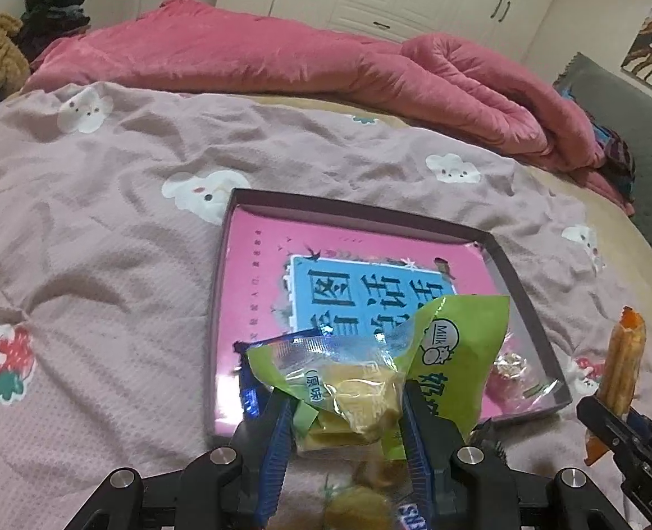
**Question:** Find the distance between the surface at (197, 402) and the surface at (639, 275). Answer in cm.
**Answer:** My estimate is 98.6 cm.

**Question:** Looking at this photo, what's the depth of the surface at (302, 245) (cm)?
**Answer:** Estimated at 32.0 cm.

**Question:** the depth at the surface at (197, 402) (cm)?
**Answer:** It's 19.6 cm away.

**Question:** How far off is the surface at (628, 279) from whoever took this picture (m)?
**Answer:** Maybe 0.557 m.

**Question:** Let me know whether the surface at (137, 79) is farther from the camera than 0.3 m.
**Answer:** Yes

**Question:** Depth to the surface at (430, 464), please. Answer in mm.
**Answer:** Looks like 70 mm.

